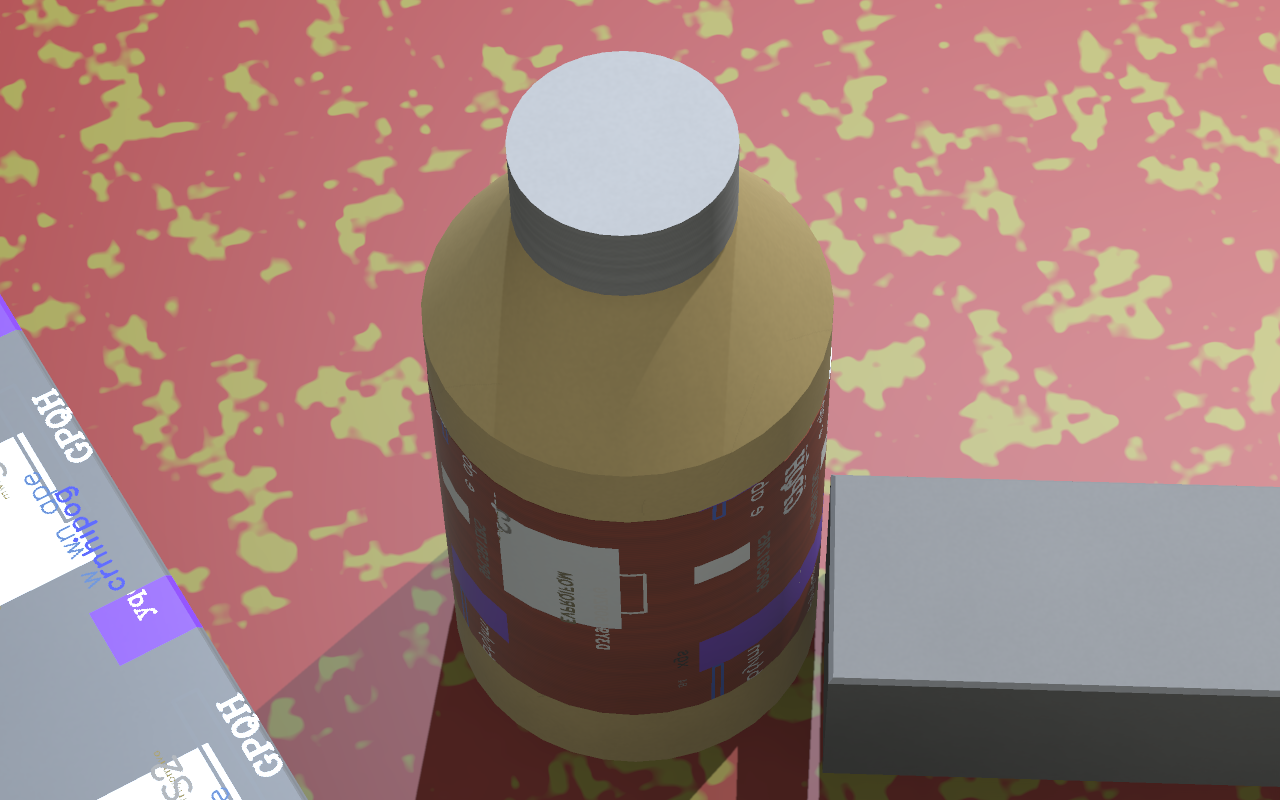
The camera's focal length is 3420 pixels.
Question: Camera-to-bottle at <630, 416> range?
Options: 0.26 m | 0.45 m
Answer: 0.45 m

Question: Does the point at <806, 211> appear deeper in the image than the point at <703, 391>?
Options: No | Yes
Answer: Yes

Question: What is the distance between the camera and the point at <113, 783>?
Options: 1.59 m | 0.83 m | 0.43 m
Answer: 0.43 m

Question: what depth is the point at <835, 446> at
Options: 0.36 m | 0.55 m
Answer: 0.55 m

